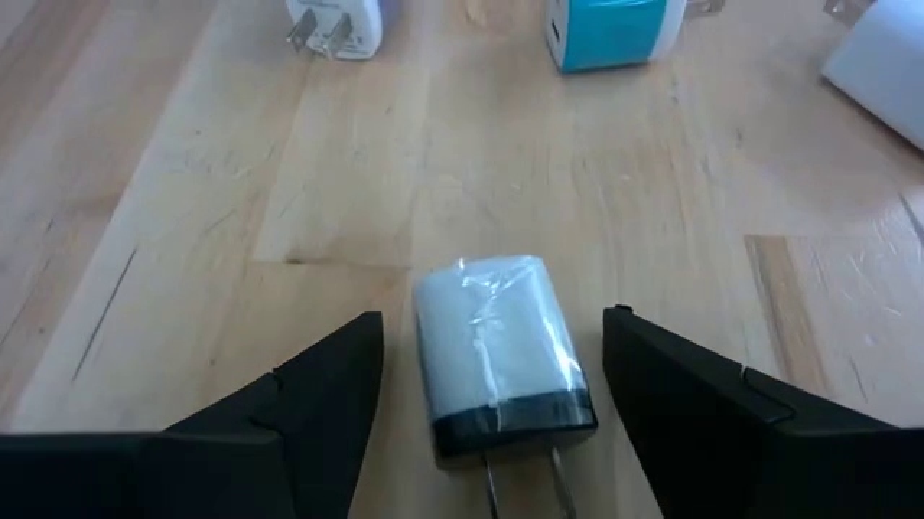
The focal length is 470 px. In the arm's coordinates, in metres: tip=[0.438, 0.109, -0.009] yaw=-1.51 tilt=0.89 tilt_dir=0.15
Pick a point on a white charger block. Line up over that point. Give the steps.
White charger block: pixel (497, 359)
Going straight down, the gripper lands at: (505, 336)
Error right in the image ≈ -0.002 m
Error up in the image ≈ -0.013 m
Image right, in the arm's axes = (cos(yaw), sin(yaw)) = (cos(-1.51), sin(-1.51)) = (0.061, -0.998)
Image up, in the arm's axes = (-sin(yaw), cos(yaw)) = (0.998, 0.061)
Move = error right × image right + error up × image up = -0.002 × (0.061, -0.998) + (-0.013) × (0.998, 0.061) = (-0.013, 0.001) m
Goal = tip + move = (0.438, 0.109) + (-0.013, 0.001) = (0.425, 0.110) m
Length of the move = √((-0.013)² + 0.001²) = 0.013 m
Lined up before moving (within 0.02 m)? 0.013 < 0.02, so yes
